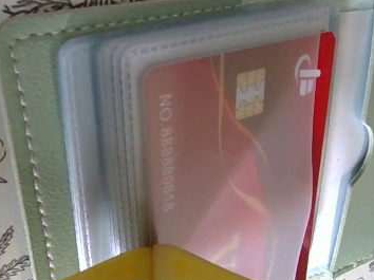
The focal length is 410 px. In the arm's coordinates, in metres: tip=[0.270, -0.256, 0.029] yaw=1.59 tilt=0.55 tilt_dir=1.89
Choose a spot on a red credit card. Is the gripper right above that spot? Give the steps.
Red credit card: at (227, 169)
Going straight down, the gripper lands at: (124, 235)
Offset right in the image ≈ 0.019 m
Offset up in the image ≈ 0.020 m
Image right, in the arm's axes = (cos(yaw), sin(yaw)) = (cos(1.59), sin(1.59)) = (-0.019, 1.000)
Image up, in the arm's axes = (-sin(yaw), cos(yaw)) = (-1.000, -0.019)
Move = offset right × image right + offset up × image up = 0.019 × (-0.019, 1.000) + 0.020 × (-1.000, -0.019) = (-0.020, 0.019) m
Goal = tip + move = (0.270, -0.256) + (-0.020, 0.019) = (0.250, -0.237) m
Distance to move = √((-0.020)² + 0.019²) = 0.028 m
Lined up (within 0.02 m)? 0.028 ≥ 0.02, so no
